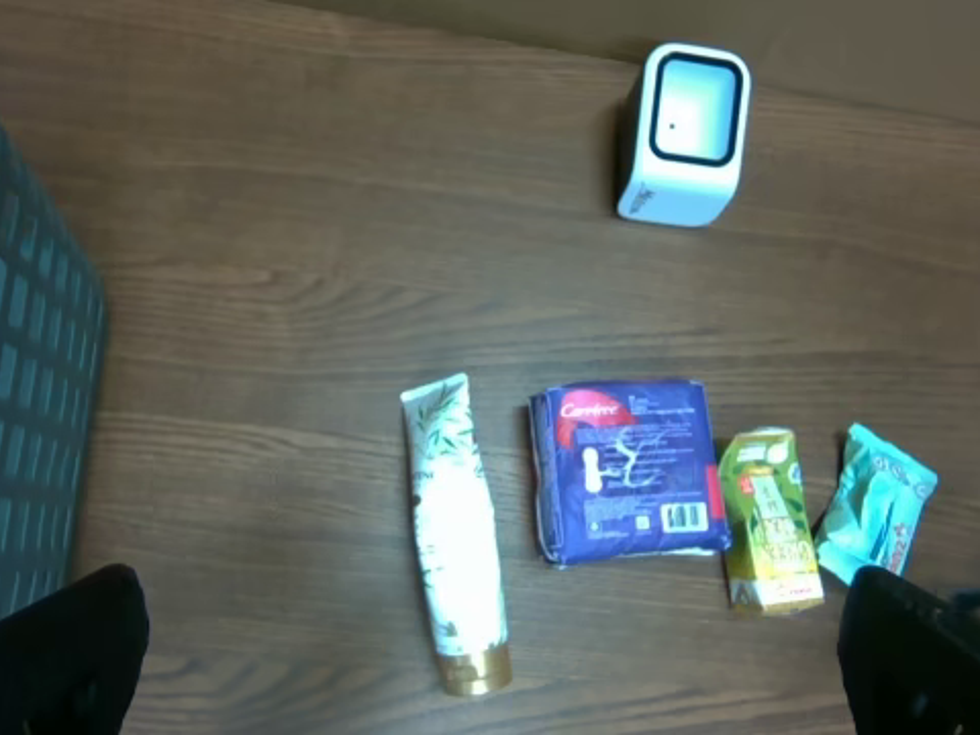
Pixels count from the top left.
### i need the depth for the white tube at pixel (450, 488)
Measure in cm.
I'd estimate 44.9 centimeters.

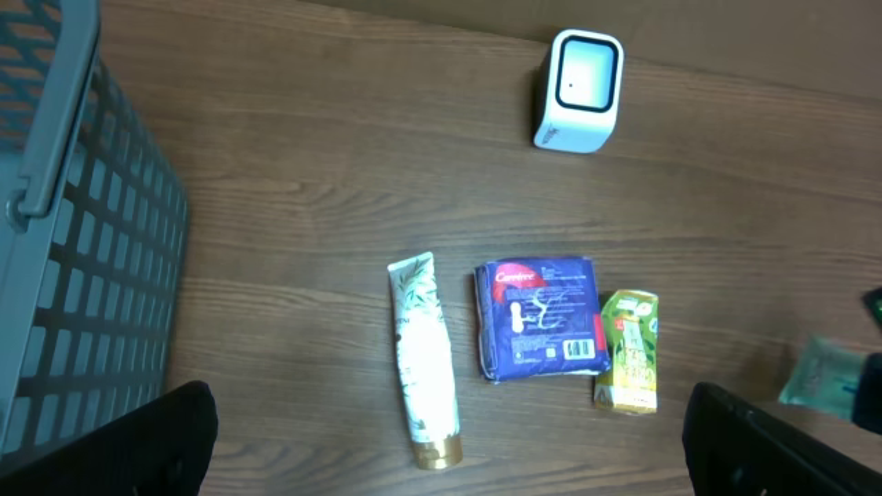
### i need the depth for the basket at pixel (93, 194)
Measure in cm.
I'd estimate 28.0 centimeters.

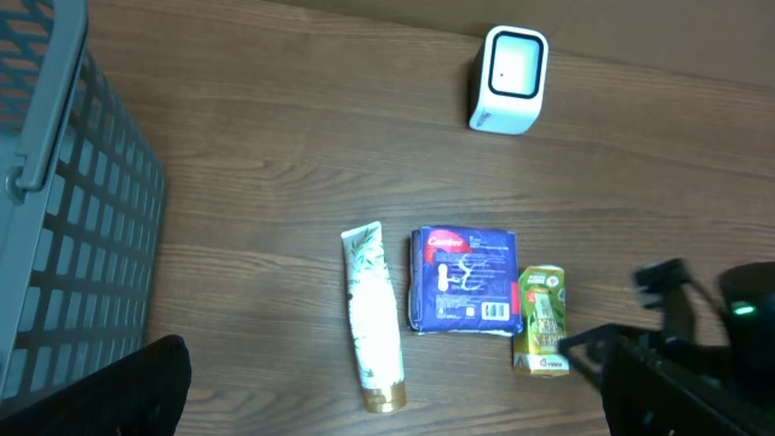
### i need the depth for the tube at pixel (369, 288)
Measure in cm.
I'd estimate 44.8 centimeters.

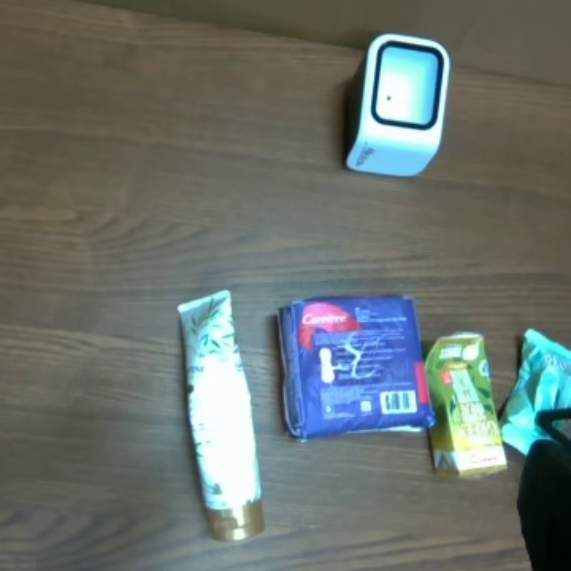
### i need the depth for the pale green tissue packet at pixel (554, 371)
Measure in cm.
I'd estimate 52.0 centimeters.

